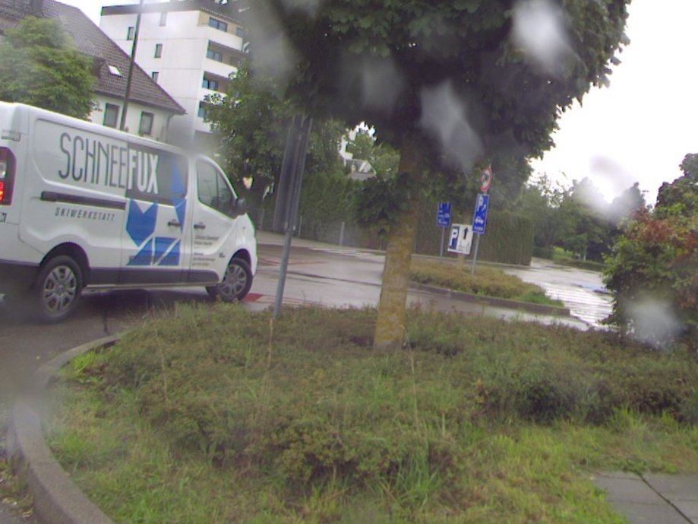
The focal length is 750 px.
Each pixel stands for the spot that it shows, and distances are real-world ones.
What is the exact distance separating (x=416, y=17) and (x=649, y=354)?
509 cm

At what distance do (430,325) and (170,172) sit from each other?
385 cm

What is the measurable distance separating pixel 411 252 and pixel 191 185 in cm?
439

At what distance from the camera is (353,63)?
5.30 metres

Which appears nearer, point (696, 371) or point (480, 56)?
point (480, 56)

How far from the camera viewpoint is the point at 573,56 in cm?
433

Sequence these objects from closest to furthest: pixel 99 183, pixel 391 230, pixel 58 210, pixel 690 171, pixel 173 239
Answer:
pixel 391 230
pixel 58 210
pixel 99 183
pixel 173 239
pixel 690 171

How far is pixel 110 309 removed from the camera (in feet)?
31.0

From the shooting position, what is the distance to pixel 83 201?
312 inches

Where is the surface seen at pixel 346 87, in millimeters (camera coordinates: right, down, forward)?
(-3, -1215, 5473)

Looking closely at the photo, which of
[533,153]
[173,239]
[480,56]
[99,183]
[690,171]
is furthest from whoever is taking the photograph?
[690,171]

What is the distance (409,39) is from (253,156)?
3389 centimetres

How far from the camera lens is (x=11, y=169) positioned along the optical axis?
7.15 m

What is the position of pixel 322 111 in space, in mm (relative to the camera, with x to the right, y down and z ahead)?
(-190, -1138, 5959)

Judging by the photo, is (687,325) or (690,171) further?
(690,171)

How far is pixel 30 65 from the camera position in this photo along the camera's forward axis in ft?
90.0

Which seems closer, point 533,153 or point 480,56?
point 480,56

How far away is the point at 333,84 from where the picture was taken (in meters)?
5.54

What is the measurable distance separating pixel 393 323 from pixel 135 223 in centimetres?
380

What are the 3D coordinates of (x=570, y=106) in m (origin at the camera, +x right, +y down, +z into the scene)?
(1.80, -1.23, 5.89)

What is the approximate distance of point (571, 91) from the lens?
506 cm

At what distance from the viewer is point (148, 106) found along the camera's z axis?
54874 mm

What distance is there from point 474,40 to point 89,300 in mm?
6812
